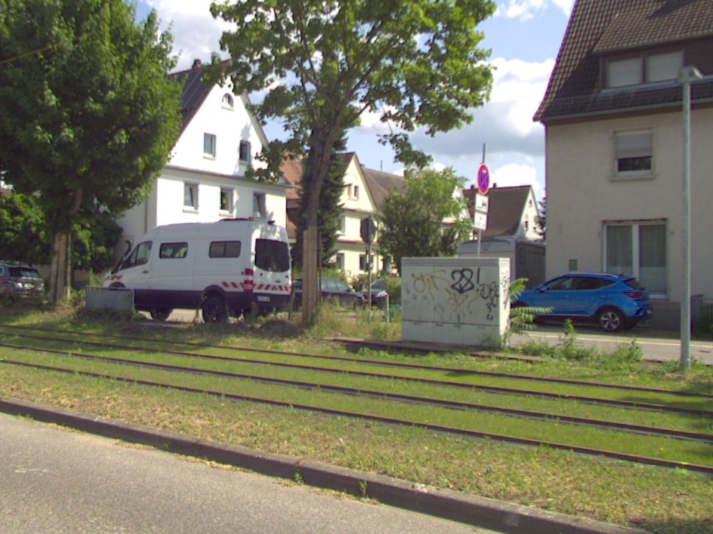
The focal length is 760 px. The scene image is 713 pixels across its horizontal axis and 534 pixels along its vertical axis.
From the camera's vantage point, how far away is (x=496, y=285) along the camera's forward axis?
14436 millimetres

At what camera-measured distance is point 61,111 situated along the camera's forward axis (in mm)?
19680

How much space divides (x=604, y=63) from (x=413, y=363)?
16839mm

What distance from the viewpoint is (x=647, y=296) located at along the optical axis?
22.8 m

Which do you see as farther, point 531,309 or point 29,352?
point 531,309

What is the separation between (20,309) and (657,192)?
66.3ft

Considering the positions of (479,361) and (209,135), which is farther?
(209,135)

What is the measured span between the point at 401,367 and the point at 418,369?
450 millimetres

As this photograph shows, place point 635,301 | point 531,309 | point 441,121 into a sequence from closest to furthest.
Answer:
point 531,309 → point 441,121 → point 635,301

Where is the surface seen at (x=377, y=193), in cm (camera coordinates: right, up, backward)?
(172, 636, -6867)

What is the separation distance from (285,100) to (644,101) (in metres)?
11.7

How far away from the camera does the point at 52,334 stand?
17231 mm

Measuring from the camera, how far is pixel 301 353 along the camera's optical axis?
1410 centimetres

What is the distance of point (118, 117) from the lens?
20.3 m

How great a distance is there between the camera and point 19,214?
122 feet

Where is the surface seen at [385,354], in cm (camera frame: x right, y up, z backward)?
(47, -155, -1419)

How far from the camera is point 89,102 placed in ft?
66.3

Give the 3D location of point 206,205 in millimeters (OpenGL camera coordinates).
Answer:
(-7996, 3187, -39371)

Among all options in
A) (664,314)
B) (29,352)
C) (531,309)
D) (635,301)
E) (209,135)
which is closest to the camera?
(29,352)

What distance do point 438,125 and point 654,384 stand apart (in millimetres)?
10693

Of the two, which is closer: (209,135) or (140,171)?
(140,171)

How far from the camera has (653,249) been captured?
25.2 meters

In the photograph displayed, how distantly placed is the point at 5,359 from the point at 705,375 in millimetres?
10924
